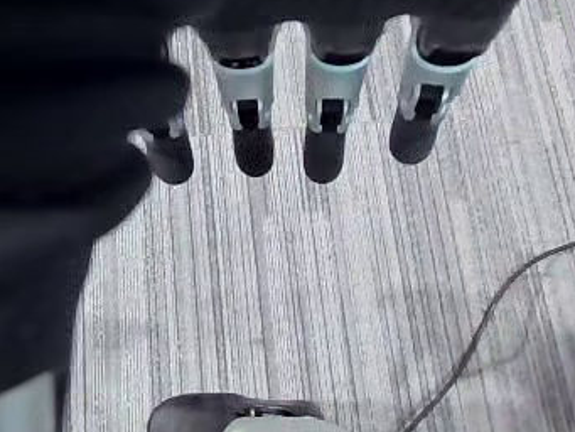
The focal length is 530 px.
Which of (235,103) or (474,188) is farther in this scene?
(474,188)

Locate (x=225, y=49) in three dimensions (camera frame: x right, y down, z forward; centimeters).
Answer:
(-1.5, -3.8, 12.3)

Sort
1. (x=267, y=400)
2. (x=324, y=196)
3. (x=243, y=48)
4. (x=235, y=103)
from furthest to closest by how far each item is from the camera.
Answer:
(x=324, y=196) > (x=267, y=400) > (x=235, y=103) > (x=243, y=48)

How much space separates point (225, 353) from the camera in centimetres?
60.2

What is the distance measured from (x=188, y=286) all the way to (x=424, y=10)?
552 mm

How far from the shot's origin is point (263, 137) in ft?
0.56

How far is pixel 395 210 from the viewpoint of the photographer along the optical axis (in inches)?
26.45

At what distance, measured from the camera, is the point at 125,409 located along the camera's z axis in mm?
576

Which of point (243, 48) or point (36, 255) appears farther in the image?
point (243, 48)

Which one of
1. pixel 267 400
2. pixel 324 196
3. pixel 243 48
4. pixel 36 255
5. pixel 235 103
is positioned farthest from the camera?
pixel 324 196

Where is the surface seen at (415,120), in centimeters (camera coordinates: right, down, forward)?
(3.8, -2.9, 16.4)

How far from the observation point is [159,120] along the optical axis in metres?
0.08

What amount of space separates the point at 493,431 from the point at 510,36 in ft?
1.69

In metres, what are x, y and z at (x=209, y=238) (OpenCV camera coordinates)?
(-0.093, 0.027, 0.629)

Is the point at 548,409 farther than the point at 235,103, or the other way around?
the point at 548,409

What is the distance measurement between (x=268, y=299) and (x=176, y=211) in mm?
153

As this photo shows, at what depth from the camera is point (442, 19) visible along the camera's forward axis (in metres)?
0.10

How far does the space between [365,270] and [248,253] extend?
142mm

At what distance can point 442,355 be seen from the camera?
629mm

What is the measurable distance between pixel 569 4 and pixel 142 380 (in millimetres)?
760

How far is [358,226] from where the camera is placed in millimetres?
660

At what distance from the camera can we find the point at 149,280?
2.009ft
